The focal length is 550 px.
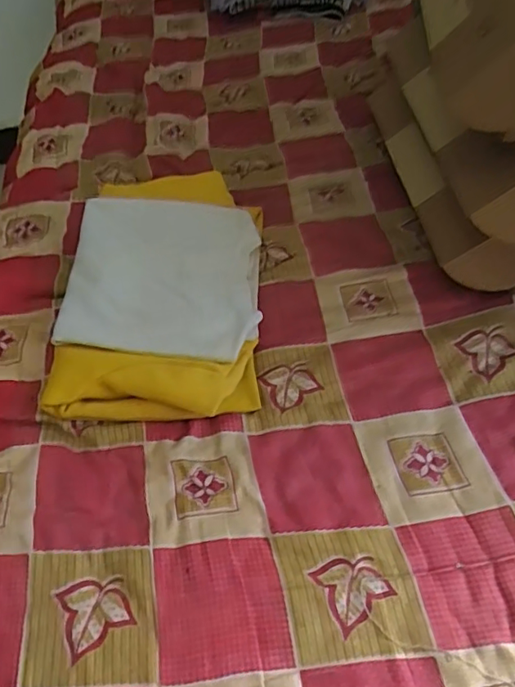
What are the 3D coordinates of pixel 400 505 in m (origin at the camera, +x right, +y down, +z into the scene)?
(0.125, 0.141, 0.479)

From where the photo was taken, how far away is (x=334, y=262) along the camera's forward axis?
652mm

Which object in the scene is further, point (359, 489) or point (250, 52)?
point (250, 52)

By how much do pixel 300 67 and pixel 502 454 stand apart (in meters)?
0.729

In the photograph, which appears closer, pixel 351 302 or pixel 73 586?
pixel 73 586

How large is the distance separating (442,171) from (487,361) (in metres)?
0.204

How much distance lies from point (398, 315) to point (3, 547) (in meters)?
0.448

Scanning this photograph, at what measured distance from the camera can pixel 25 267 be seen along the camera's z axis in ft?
2.225

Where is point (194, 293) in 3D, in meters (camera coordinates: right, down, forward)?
(-0.067, -0.054, 0.591)

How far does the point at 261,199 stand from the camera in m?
0.735

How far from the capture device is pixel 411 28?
0.703 metres

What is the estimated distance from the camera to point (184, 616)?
1.436 ft

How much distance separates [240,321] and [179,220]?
172 millimetres

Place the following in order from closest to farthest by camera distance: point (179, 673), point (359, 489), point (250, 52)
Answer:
point (179, 673) → point (359, 489) → point (250, 52)

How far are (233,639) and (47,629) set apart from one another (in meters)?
0.149

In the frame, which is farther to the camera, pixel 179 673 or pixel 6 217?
pixel 6 217

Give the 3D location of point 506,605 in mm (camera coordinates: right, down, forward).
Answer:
(193, 203, 426)

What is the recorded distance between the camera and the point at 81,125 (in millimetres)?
848

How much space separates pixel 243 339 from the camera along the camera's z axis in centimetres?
55.4

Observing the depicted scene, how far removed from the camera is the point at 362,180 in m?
0.739

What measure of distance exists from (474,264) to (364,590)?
347mm

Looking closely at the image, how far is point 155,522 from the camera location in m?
0.487

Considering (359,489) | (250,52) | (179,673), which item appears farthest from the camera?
(250,52)
